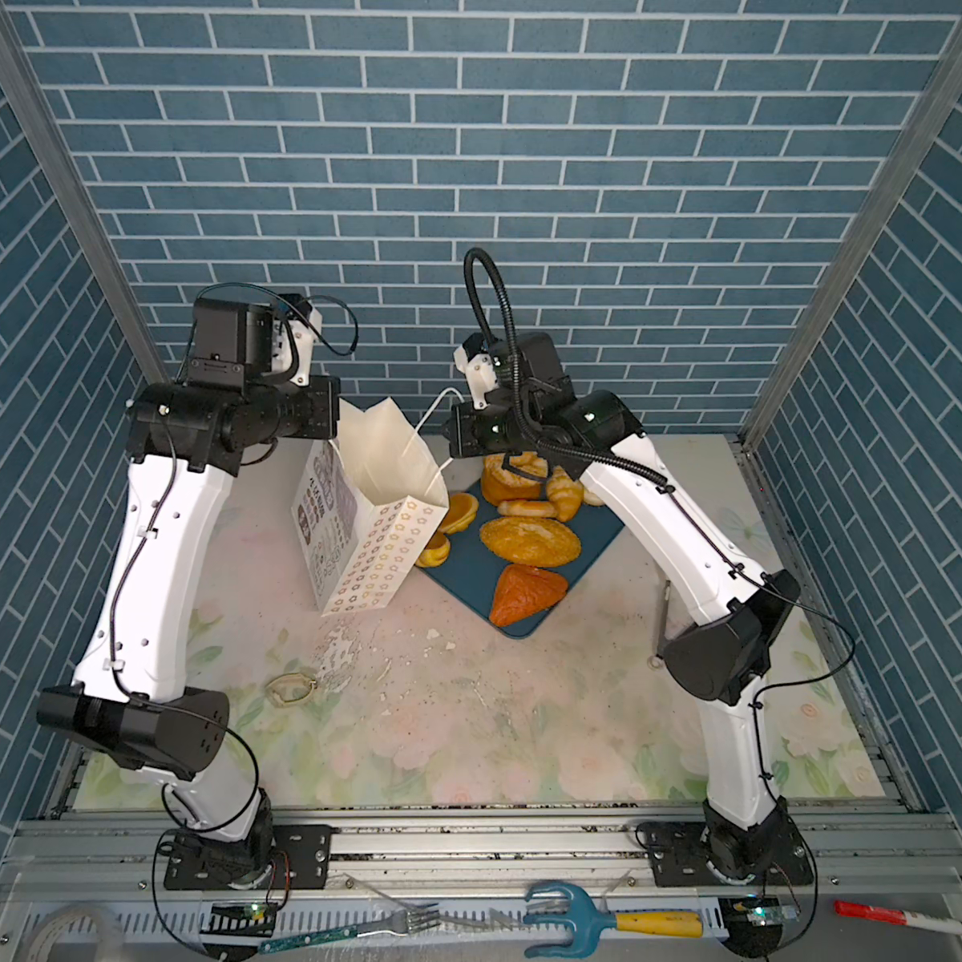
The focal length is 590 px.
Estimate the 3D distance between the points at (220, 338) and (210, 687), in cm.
62.4
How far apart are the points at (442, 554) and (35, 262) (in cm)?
73.0
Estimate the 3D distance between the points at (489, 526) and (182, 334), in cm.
67.2
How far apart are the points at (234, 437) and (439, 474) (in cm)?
37.5
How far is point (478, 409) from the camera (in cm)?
70.7
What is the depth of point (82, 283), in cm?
94.7
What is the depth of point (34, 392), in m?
0.82
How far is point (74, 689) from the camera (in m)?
0.42
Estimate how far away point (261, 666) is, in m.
0.93
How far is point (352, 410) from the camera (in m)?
0.83
